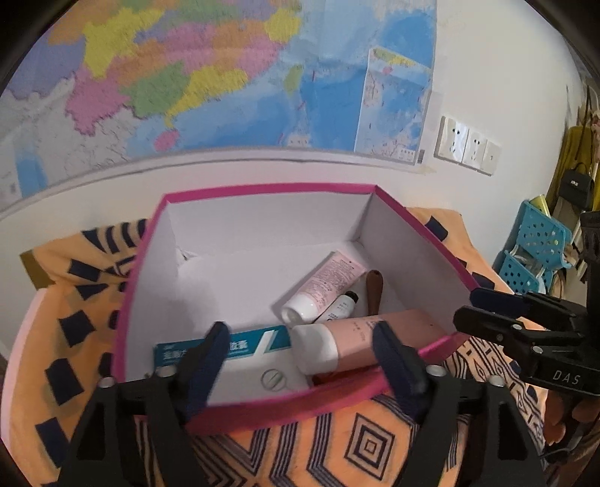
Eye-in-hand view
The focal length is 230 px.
**Need depth of the point at (152, 406) from the camera.
[A] 33.0 cm
[B] 9.4 cm
[C] 17.6 cm
[D] 5.1 cm**
D

**How much distance separates the camera from the point at (355, 436)?
[A] 15.7 cm
[B] 32.6 cm**
A

**Is the point at (278, 95) more distant from the camera than 10 cm?
[A] No
[B] Yes**
B

